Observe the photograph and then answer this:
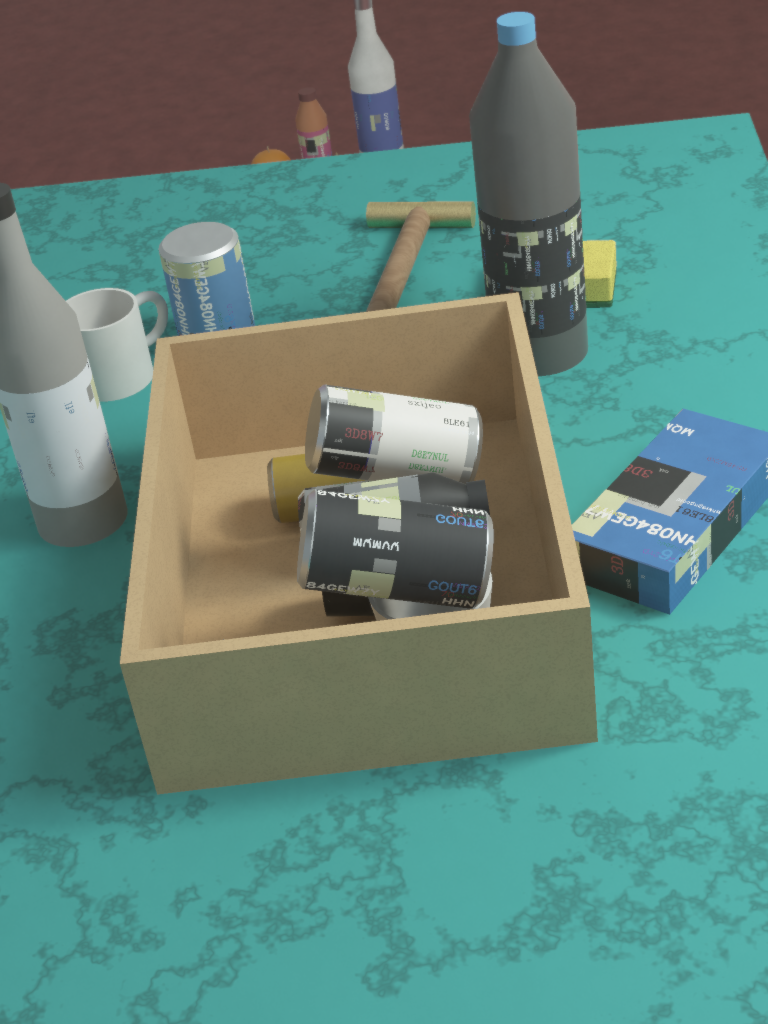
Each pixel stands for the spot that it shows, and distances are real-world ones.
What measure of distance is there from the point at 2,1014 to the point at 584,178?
111.0 centimetres

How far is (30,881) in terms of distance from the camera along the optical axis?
109.3 centimetres

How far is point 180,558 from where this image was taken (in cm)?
129.8

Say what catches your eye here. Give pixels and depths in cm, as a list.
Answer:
- hammer [410, 239]: 167.7 cm

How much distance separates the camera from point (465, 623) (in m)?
1.064

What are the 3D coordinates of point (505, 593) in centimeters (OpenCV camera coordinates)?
(9.1, 6.1, 126.1)

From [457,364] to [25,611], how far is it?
406mm

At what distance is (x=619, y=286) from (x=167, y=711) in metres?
0.714

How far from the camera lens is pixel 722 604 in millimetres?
1228

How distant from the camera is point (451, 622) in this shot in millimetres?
1064

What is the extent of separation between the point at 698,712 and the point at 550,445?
0.215 metres

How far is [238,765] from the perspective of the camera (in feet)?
3.705

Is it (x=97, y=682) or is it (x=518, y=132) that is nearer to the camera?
(x=97, y=682)

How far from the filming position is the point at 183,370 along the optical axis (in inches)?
54.98

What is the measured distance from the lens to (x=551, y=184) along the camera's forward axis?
1388 millimetres

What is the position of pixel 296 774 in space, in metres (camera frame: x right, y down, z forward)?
(-0.059, 0.177, 1.137)

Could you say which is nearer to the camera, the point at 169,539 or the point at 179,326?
the point at 169,539
